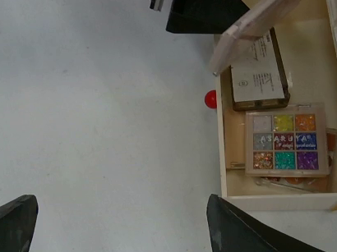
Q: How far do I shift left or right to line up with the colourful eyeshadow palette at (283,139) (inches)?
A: 5.7 in right.
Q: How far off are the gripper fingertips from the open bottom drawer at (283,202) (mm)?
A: 188 mm.
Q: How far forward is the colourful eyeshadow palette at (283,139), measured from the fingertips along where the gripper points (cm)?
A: 13.2 cm.
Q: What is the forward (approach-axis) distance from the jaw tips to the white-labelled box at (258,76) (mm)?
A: 195 mm.
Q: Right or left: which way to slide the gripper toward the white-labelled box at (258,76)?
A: Right.
